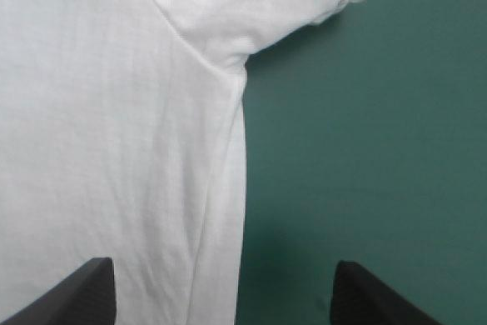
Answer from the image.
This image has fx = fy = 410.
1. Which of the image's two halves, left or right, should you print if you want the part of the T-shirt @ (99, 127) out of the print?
right
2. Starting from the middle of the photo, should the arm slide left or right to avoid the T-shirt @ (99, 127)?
right
